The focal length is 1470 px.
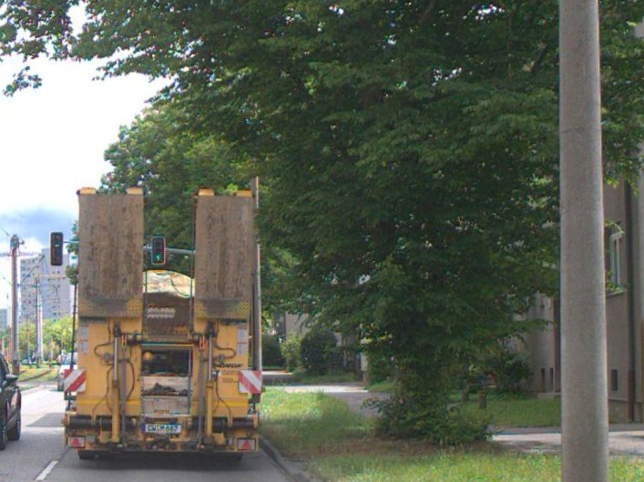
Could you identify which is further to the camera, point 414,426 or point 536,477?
point 414,426

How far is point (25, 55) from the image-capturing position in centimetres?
2438

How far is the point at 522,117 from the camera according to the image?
17510 millimetres

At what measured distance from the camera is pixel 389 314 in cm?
2010

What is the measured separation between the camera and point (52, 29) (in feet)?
75.5

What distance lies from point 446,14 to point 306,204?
10.6ft

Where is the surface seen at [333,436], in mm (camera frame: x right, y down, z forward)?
(182, 2826, 22215)

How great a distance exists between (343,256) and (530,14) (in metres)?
4.76

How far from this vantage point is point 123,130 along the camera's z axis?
7075 cm

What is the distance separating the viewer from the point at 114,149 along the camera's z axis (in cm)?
7023

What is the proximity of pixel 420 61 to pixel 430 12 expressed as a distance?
3.44 ft

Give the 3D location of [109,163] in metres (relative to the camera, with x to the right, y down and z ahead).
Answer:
(-10.18, -3.61, 70.57)

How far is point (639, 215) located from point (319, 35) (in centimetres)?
879

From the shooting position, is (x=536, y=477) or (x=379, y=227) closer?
(x=536, y=477)

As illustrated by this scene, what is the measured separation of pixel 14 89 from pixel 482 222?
8457 millimetres

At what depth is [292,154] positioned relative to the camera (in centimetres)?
2202

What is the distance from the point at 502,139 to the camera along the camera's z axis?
57.5ft

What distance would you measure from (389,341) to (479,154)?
3.35m

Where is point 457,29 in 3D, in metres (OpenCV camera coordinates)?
(1.83, -2.76, 20.76)

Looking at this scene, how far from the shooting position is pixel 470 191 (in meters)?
20.5
